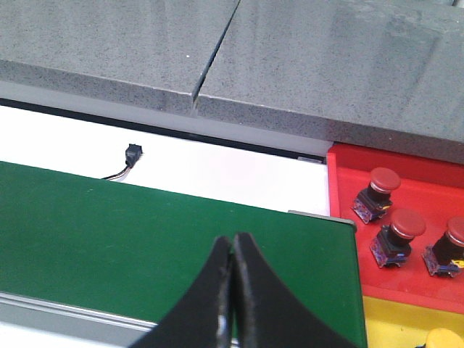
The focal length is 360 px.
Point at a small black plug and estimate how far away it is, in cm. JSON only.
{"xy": [134, 150], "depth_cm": 54.9}
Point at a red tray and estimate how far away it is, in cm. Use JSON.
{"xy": [431, 190], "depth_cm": 55.6}
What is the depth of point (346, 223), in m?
0.41
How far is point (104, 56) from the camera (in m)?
0.58
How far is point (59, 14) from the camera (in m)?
0.68
